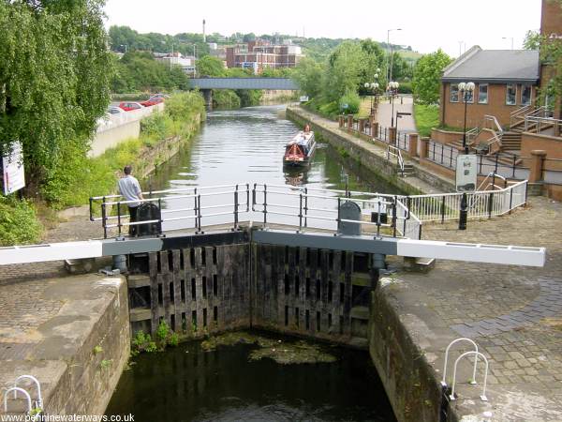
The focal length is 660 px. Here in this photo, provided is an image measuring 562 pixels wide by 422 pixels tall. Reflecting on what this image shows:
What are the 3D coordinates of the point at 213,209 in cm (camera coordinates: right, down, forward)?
(-237, -5, 2286)

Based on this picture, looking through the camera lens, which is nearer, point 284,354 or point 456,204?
point 284,354

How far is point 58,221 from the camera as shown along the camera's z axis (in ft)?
60.1

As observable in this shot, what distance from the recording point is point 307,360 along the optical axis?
45.1 ft

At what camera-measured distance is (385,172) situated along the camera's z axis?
34.3 meters

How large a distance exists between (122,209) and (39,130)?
697 centimetres

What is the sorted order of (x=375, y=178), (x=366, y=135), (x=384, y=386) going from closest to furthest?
1. (x=384, y=386)
2. (x=375, y=178)
3. (x=366, y=135)

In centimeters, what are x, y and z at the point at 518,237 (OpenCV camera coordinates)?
(603, 68, 1666)

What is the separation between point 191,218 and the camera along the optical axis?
1458cm

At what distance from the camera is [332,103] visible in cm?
7450

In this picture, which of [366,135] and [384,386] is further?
[366,135]

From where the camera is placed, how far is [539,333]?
11.0 meters

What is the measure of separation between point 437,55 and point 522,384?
4866 cm

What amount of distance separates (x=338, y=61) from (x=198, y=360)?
202ft

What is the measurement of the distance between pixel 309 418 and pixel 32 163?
11.7 meters

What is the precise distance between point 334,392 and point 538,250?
4.78 meters

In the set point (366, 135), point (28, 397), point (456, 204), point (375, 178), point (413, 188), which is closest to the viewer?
point (28, 397)

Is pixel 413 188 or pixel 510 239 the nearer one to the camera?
pixel 510 239

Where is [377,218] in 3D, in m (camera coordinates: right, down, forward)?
(2.11, 0.17, 14.27)

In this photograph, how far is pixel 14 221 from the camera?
15906 millimetres

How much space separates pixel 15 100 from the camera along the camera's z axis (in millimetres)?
15289

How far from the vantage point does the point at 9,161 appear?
16938 millimetres

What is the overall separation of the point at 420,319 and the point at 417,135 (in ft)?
78.4
